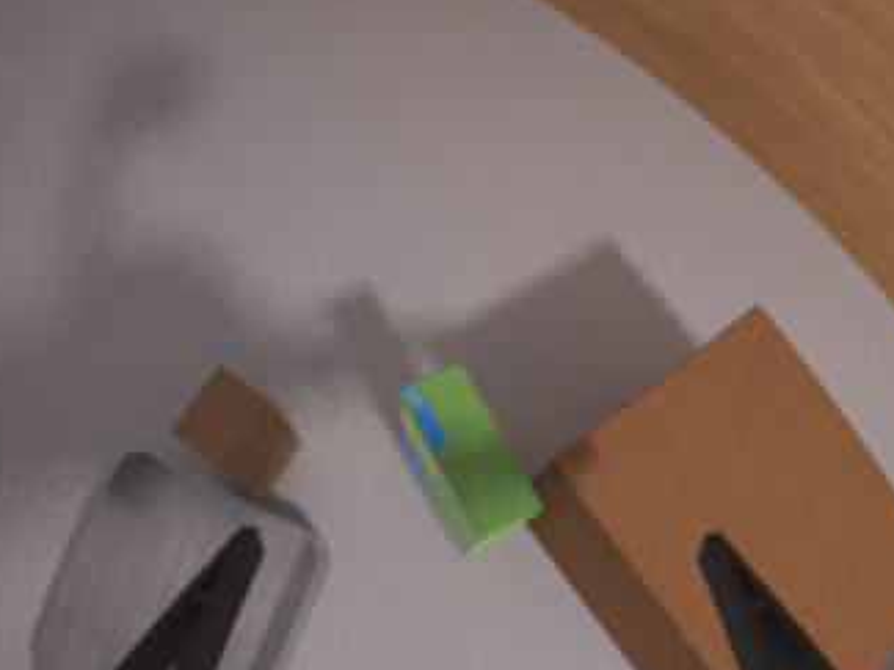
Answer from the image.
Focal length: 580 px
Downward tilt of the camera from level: 64°
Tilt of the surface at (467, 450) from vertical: 90°
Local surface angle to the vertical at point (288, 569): 90°
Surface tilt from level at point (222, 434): 1°
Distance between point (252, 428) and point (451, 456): 7.5 cm
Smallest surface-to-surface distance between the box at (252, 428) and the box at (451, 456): 4.7 cm
